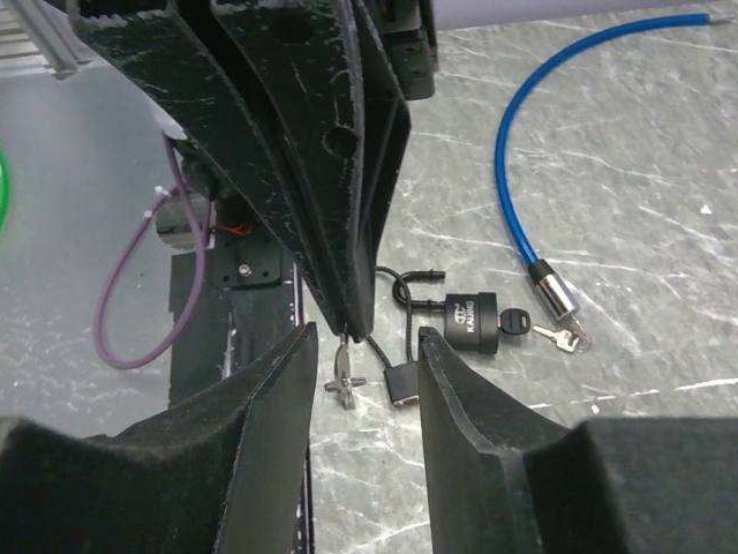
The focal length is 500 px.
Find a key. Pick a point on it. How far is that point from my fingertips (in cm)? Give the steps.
Where the fingertips would meet: pixel (364, 337), depth ≈ 14.9 cm
Key: pixel (563, 337), depth ≈ 47.1 cm
Forward = object depth - fingertip depth = 47.1 - 14.9 = 32.2 cm
Right of the fingertips ≈ 17.5 cm
Down from the fingertips ≈ 4.0 cm
Straight-line distance = √(forward² + right² + down²) = √(32.2² + 17.5² + 4.0²) = 36.9 cm
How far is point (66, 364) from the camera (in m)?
0.477
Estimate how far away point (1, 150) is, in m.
0.602
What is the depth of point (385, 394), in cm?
45.6
